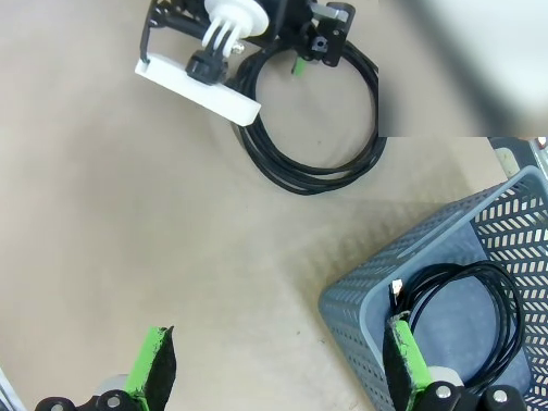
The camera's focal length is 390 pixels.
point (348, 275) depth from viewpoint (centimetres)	35.4
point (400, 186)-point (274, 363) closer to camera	point (274, 363)
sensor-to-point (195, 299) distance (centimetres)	34.2
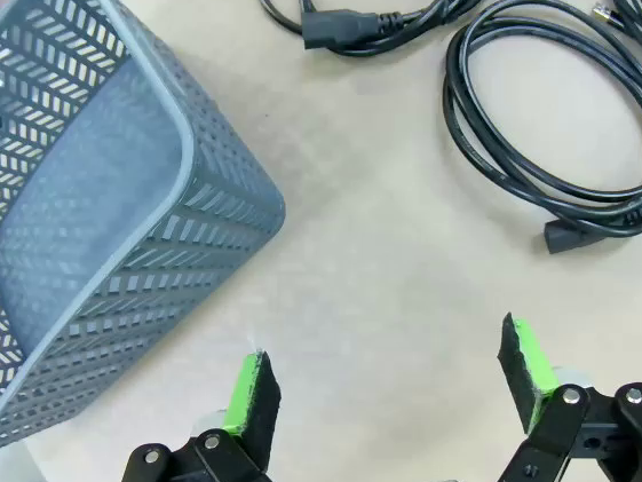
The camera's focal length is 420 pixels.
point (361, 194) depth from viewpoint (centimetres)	24.5
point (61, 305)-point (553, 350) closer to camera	point (553, 350)
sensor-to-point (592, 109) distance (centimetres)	21.2
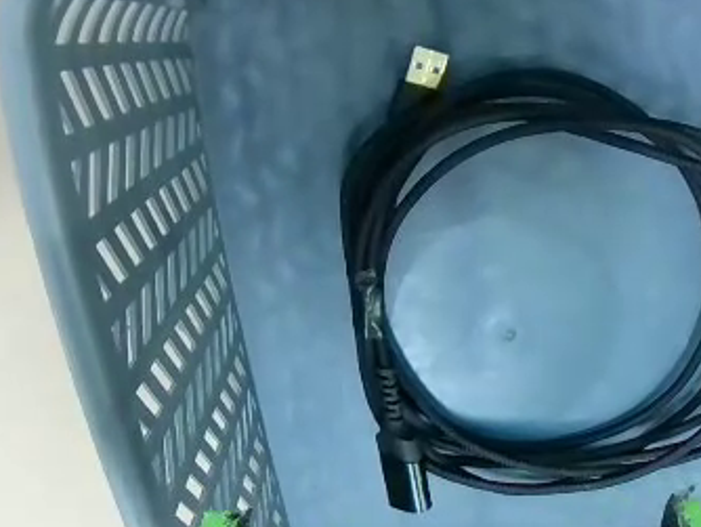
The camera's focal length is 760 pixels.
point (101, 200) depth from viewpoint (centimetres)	16.5
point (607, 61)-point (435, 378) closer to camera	point (607, 61)
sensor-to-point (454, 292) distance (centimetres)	27.8
